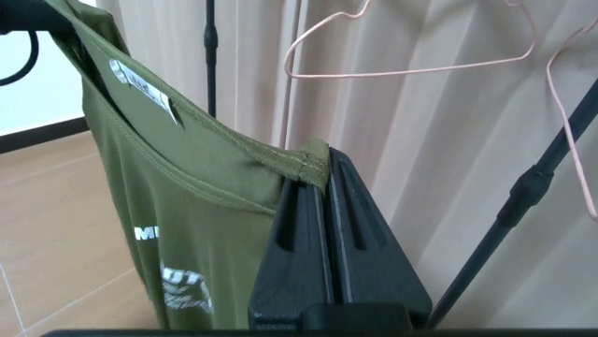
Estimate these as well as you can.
> which is deeper point (548,296) or point (16,153)
Point (16,153).
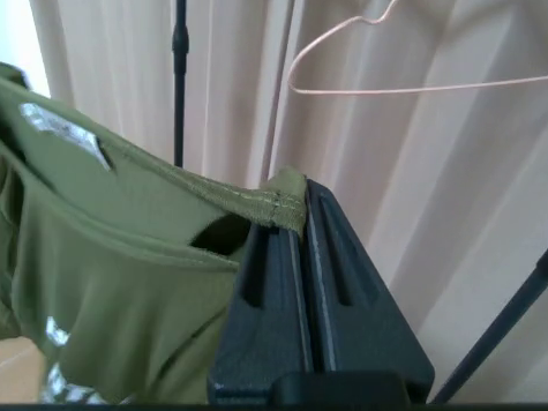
> which is deeper point (0,17) or point (523,381)
Point (0,17).
